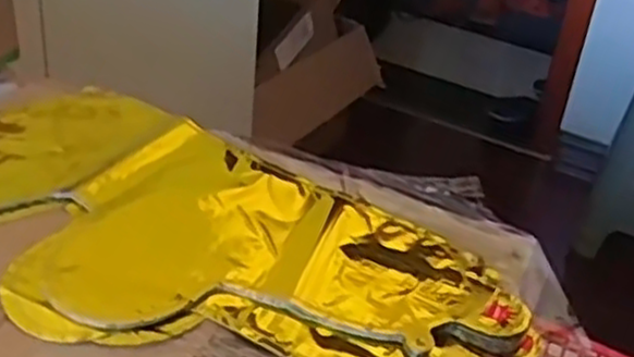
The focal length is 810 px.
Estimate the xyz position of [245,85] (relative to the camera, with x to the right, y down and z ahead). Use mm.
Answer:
(-144, -192, 1665)

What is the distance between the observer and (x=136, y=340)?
0.452 metres

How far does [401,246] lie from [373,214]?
4.0 cm

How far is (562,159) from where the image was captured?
8.351 feet

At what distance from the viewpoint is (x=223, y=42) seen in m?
1.560

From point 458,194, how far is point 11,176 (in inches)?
13.53

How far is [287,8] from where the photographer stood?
196.9 cm

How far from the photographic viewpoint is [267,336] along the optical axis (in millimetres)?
469

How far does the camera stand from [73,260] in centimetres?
49.5

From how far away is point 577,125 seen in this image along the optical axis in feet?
8.180

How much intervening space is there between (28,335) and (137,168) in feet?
0.549

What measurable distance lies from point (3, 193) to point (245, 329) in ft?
0.677

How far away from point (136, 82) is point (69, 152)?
100.4 cm

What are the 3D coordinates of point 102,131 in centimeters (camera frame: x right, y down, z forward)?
(-16.2, -3.7, 62.9)

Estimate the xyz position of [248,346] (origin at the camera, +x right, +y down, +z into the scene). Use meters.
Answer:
(-0.037, 0.094, 0.459)

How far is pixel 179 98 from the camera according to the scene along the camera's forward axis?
1636 mm

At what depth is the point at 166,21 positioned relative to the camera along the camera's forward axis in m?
1.508

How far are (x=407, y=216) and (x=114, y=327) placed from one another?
219mm
